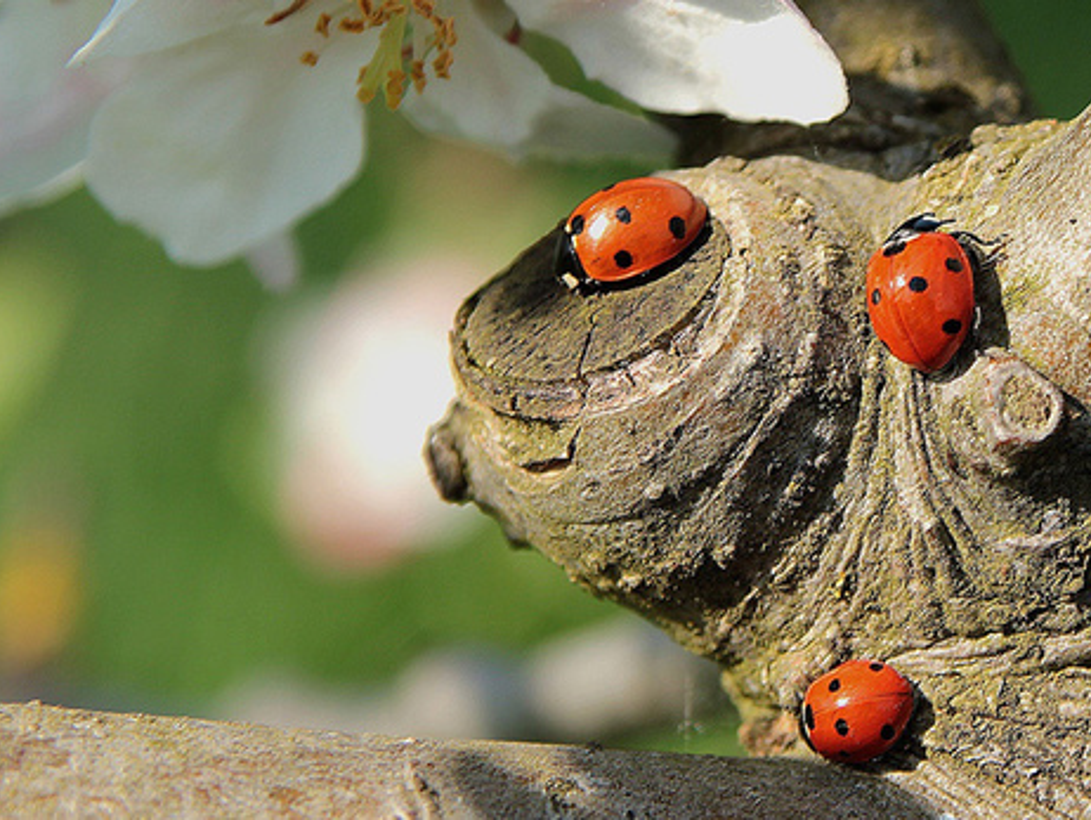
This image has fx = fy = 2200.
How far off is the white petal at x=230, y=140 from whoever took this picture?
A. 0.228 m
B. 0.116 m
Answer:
B
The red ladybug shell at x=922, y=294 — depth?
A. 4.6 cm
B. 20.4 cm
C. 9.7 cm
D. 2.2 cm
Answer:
C
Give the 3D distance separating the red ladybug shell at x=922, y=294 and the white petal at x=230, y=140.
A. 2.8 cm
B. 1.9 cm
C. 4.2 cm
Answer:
C
